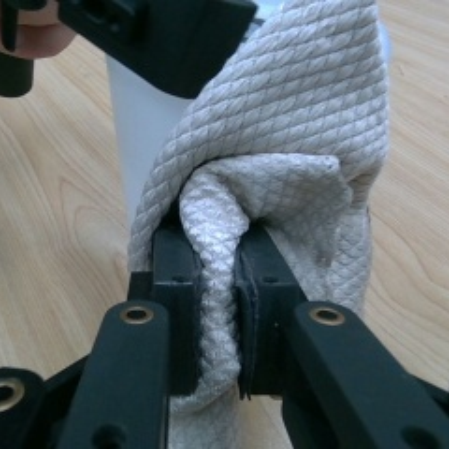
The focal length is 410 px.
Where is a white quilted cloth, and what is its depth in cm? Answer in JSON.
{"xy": [275, 150], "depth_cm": 8.5}
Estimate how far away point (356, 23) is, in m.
0.074
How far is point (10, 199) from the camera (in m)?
0.247
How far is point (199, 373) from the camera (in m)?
0.081
